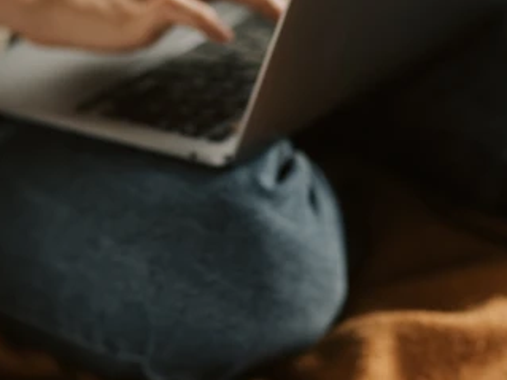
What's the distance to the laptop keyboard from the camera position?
Close to 124 cm.
